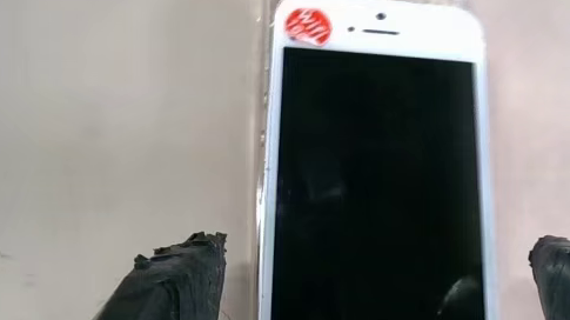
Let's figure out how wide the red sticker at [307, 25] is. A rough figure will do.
12 mm.
